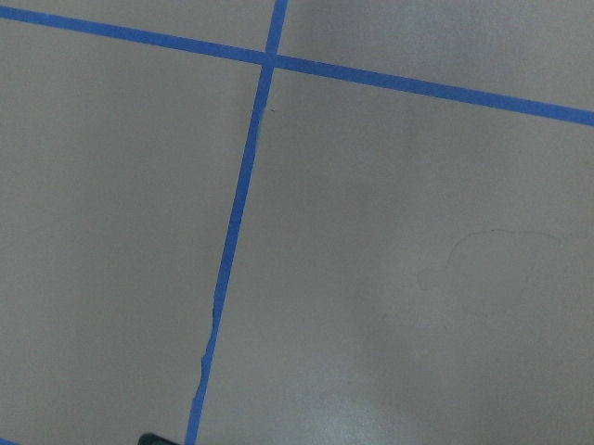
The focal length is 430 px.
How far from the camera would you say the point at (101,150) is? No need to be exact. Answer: Its depth is about 37 centimetres.
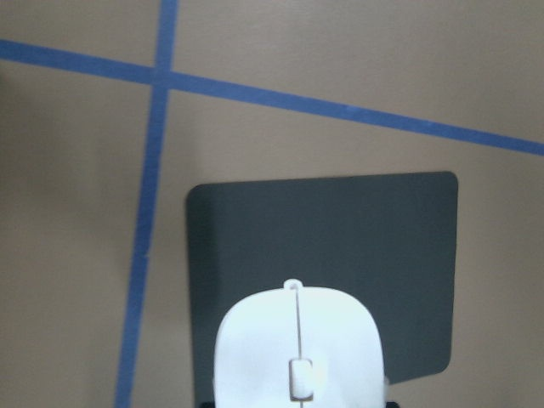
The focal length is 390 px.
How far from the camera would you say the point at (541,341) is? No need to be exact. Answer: Its depth is about 36 centimetres.
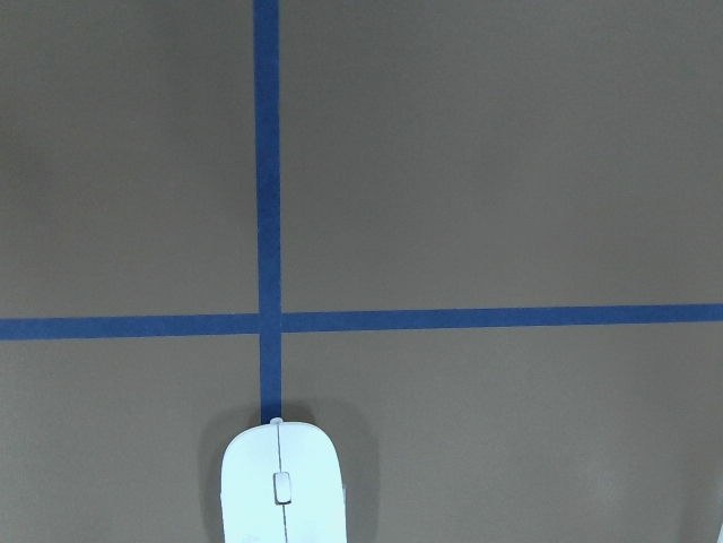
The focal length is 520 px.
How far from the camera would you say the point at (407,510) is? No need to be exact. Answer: Its depth is about 28 centimetres.
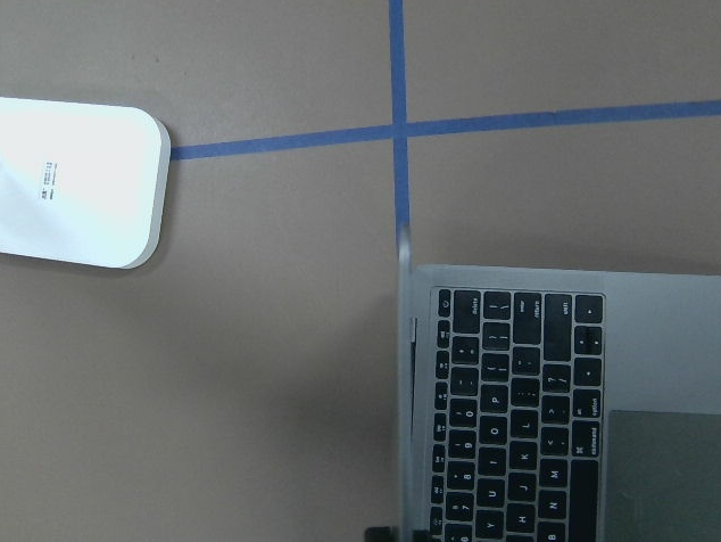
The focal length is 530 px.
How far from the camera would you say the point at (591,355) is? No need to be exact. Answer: Its depth is about 33 centimetres.
